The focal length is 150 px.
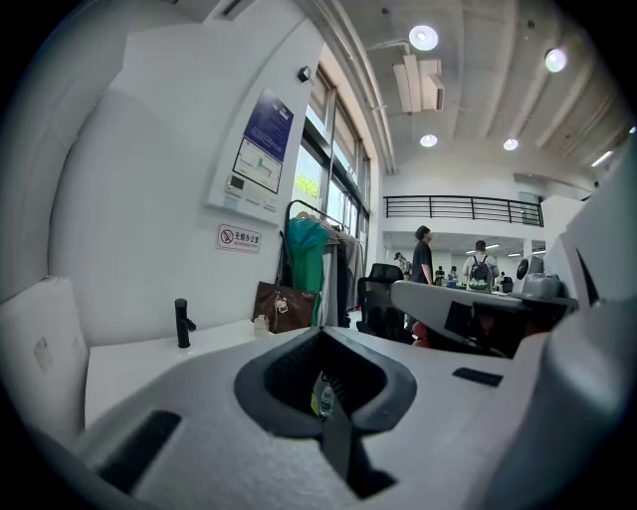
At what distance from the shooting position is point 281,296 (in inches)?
32.34

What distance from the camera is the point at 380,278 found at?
1.334 metres

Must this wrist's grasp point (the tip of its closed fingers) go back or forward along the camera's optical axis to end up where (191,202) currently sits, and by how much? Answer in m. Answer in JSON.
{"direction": "forward", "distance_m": 0.370}

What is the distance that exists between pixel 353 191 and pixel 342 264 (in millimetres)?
2323

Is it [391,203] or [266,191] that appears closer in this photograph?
[266,191]

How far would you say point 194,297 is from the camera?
0.512m

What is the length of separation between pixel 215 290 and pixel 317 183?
1.895 meters

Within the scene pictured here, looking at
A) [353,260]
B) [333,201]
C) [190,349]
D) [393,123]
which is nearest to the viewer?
[190,349]

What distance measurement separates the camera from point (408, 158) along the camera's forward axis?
472.3 cm

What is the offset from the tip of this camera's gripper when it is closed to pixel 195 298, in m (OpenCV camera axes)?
(-0.521, 0.130, 0.406)

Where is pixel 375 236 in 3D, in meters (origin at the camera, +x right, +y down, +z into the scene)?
(1.676, -0.529, 4.195)

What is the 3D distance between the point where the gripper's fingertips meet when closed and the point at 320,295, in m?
0.859

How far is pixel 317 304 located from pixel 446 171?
638.2cm

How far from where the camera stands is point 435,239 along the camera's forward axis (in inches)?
182.26

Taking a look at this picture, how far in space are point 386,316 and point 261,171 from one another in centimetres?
145.7

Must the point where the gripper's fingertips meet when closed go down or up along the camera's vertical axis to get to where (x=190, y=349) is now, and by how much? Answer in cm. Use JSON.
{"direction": "down", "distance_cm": 27.6}

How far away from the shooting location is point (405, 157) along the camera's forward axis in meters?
4.776

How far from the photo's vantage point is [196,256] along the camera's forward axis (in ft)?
1.707

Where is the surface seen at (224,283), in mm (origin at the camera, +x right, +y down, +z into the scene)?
(-440, 135, 636)

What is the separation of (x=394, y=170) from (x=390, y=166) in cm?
23.5

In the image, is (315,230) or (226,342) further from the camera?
(315,230)

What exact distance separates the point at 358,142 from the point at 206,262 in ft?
16.304

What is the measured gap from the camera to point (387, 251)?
577.6cm

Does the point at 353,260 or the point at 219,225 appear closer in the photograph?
the point at 219,225

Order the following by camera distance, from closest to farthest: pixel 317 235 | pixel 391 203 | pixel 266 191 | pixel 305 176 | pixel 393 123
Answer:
pixel 266 191 < pixel 317 235 < pixel 305 176 < pixel 393 123 < pixel 391 203

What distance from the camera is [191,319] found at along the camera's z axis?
1.622 ft

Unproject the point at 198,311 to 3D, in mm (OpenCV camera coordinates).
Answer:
(-512, 243, 524)
